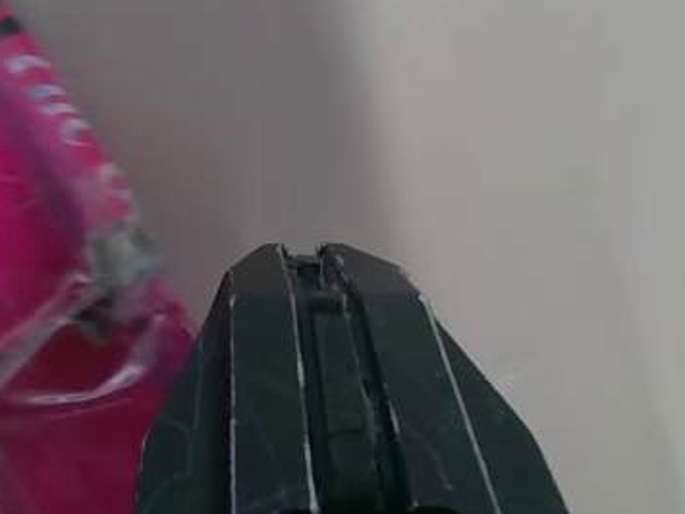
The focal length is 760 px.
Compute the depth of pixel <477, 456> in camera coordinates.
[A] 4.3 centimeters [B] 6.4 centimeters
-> [B] 6.4 centimeters
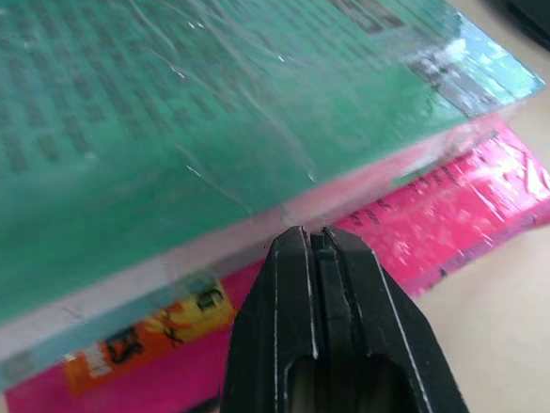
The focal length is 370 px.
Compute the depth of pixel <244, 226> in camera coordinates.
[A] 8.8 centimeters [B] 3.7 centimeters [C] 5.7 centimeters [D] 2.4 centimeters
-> [A] 8.8 centimeters
